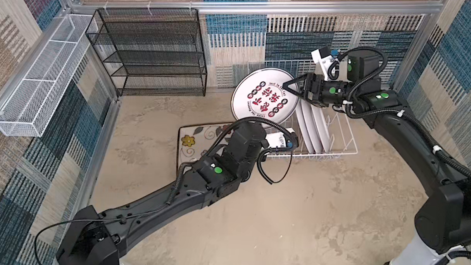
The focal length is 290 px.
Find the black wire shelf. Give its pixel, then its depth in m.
(151, 52), 1.121 m
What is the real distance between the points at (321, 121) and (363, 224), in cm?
32.9
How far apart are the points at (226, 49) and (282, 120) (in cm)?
49.5
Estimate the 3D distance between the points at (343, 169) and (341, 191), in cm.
8.3
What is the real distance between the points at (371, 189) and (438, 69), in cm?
47.2
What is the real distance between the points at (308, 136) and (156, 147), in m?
0.536
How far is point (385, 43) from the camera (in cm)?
111.2
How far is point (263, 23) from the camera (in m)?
1.039
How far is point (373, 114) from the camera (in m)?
0.602
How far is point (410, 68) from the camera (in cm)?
116.3
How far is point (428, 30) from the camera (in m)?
1.033
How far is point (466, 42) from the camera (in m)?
0.870
